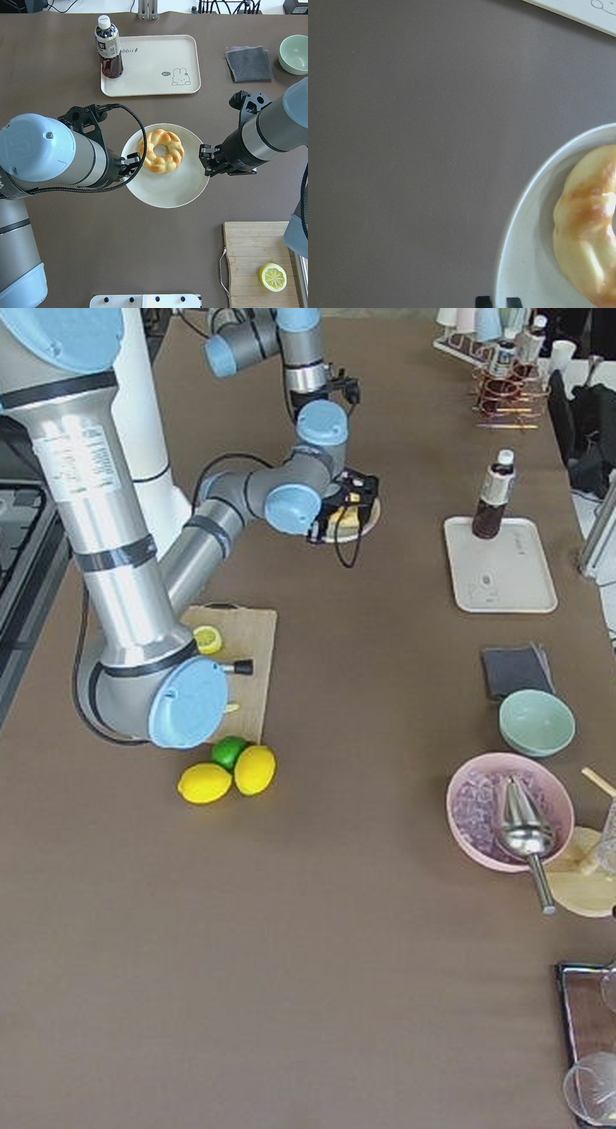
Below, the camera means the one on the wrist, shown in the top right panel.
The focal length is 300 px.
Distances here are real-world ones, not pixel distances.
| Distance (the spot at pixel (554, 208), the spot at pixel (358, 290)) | 21.7 cm |
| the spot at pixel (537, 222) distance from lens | 18.2 cm |
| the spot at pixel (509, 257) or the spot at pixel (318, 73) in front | the spot at pixel (509, 257) |
